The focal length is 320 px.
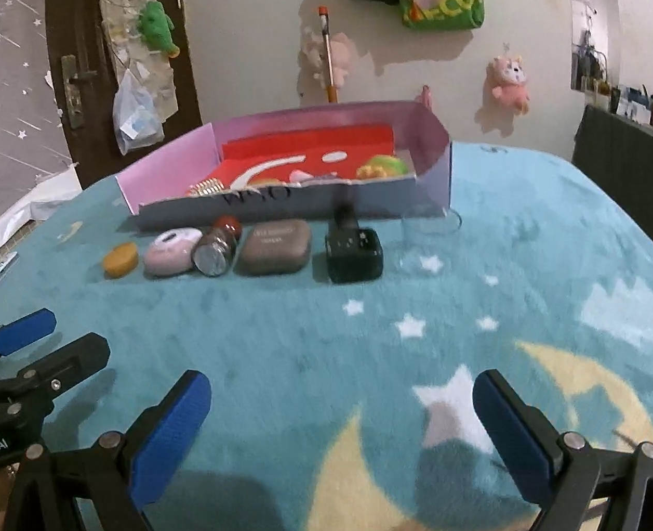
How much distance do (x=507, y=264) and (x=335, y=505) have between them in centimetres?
17.7

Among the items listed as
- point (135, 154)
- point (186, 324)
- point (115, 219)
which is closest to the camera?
point (186, 324)

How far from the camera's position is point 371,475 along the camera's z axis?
100 millimetres

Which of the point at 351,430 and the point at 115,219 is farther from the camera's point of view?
the point at 115,219

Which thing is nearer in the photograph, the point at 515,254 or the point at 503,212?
the point at 515,254

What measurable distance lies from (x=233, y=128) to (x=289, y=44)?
3.305 feet

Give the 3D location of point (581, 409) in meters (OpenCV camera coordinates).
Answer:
(0.115, 0.063, 0.098)

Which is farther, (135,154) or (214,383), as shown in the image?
(135,154)

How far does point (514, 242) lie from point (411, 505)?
0.195 metres

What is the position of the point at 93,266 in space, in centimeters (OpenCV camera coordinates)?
(-24.1, -0.3, 26.5)

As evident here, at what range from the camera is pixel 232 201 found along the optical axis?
254mm

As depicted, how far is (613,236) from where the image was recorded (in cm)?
20.0

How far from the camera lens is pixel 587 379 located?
0.109m

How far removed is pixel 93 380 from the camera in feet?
0.488

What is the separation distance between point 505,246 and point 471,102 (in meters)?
1.235

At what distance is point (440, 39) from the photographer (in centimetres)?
98.8

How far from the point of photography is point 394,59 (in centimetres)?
108.4

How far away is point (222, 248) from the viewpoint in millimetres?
210

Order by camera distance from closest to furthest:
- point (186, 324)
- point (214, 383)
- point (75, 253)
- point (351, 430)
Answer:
point (351, 430), point (214, 383), point (186, 324), point (75, 253)

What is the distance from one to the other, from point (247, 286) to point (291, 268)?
0.031 meters

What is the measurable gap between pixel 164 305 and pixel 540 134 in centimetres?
153.6

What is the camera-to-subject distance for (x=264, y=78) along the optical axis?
123.3cm

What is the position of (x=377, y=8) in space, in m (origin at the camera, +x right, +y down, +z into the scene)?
(0.187, -1.034, 0.958)
